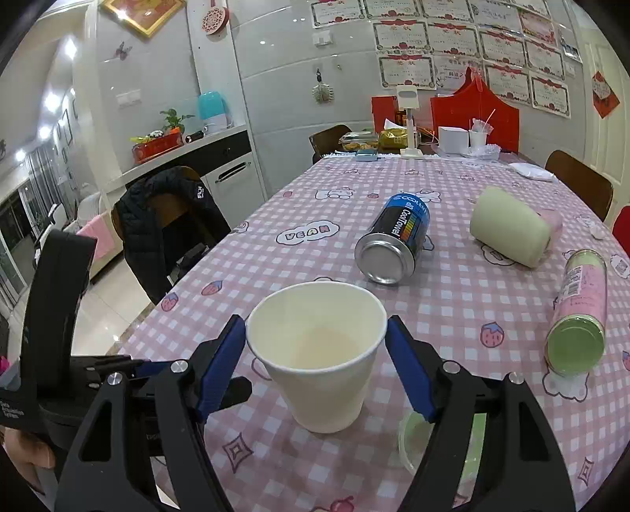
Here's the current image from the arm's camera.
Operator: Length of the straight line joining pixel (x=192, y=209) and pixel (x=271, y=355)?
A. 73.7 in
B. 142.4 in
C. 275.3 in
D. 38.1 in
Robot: D. 38.1 in
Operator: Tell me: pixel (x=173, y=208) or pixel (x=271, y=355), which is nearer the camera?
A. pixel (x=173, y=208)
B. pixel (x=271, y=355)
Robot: B. pixel (x=271, y=355)
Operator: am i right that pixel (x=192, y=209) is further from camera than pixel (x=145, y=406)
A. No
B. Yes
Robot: B. Yes
